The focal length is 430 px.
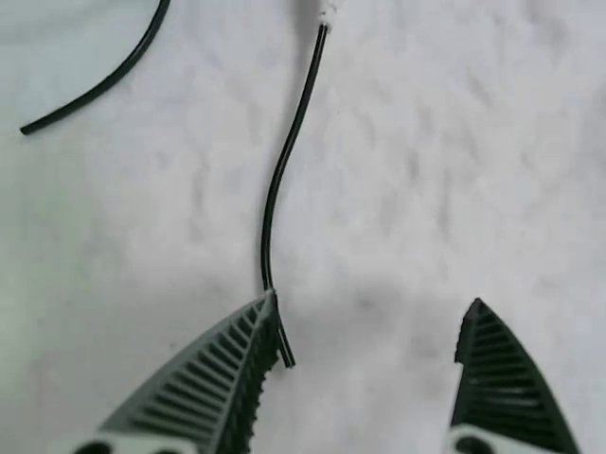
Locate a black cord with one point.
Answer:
(276,189)

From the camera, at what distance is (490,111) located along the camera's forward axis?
0.507 ft

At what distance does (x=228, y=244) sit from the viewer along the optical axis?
0.152 m

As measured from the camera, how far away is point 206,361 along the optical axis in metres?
0.098

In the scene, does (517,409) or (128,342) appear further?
(128,342)

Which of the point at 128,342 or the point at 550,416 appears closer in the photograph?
the point at 550,416

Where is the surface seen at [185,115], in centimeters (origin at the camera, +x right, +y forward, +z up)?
(-4.0, 16.1, 4.0)

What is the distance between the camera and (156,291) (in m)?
0.150

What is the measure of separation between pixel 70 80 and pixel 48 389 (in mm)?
112

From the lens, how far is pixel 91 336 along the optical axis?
0.149 m

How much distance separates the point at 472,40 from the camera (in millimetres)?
159

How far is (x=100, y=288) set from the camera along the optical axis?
0.152 metres

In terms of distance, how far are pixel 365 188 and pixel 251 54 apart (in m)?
0.067

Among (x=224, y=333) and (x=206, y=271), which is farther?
(x=206, y=271)

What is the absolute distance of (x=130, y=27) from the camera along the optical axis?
166 millimetres

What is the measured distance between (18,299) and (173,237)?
0.059m

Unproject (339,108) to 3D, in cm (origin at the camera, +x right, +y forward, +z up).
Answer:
(1.7, 15.8, 4.2)

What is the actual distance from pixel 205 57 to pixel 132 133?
40 mm
